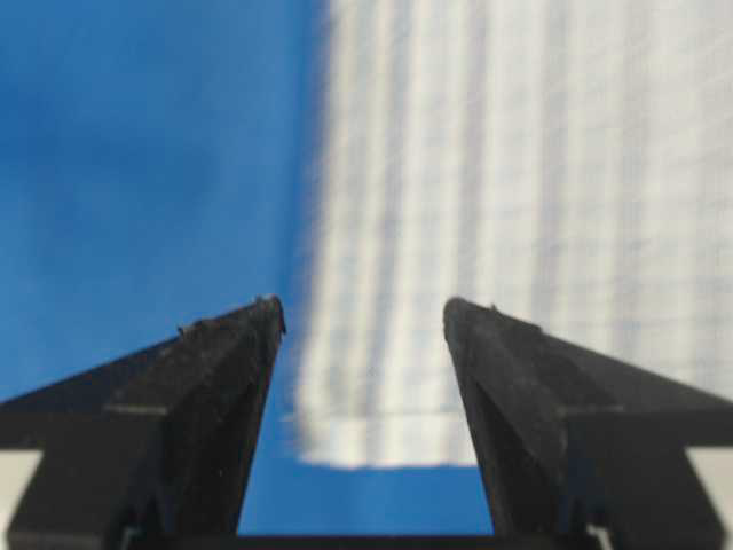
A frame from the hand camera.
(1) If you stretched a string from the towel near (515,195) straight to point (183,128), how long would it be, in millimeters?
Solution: 120
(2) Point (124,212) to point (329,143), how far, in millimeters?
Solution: 77
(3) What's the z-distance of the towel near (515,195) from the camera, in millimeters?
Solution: 247
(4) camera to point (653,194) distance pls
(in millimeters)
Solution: 243
